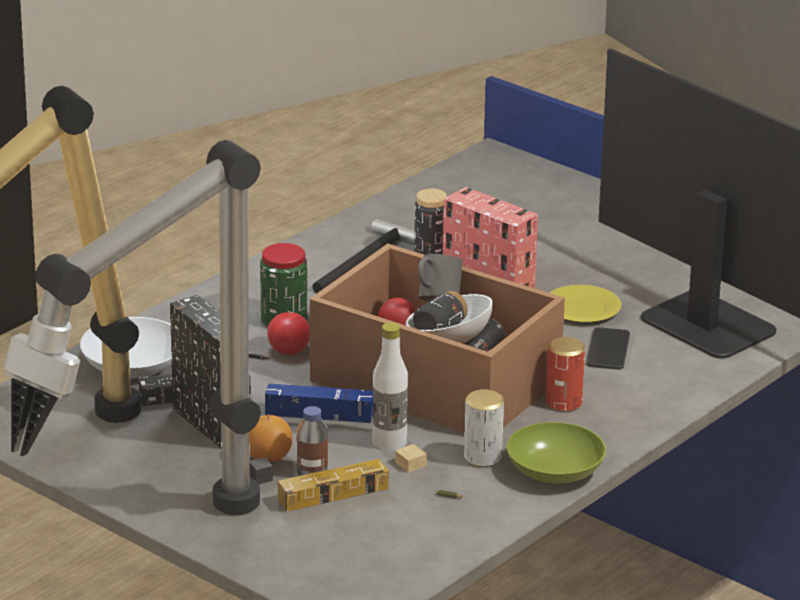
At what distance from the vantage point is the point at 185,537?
4668 mm

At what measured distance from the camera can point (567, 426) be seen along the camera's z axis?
4.917 m

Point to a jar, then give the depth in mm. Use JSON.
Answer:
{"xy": [283, 281], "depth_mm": 5236}

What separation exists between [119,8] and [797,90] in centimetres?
190.7

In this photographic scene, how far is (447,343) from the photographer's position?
491.1 centimetres

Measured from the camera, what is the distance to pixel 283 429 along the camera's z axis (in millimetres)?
4847

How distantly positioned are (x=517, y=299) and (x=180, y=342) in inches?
24.76

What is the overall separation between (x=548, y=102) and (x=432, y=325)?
3.439ft

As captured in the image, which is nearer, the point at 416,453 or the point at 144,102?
the point at 416,453

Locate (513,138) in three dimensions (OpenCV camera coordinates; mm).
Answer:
(243, -345, 6004)

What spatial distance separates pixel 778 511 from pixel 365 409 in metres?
1.268

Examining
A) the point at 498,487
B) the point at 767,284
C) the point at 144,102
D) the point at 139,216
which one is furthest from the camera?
the point at 144,102

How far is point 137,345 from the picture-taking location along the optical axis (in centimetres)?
521.6

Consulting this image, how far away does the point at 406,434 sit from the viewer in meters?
4.932

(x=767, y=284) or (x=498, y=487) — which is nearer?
(x=498, y=487)

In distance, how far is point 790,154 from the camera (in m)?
5.019

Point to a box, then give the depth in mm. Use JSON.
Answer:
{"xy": [320, 398], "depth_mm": 4986}

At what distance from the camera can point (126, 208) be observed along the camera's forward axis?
757.6 centimetres

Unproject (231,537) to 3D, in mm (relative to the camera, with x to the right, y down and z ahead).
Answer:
(-280, 395, 4669)
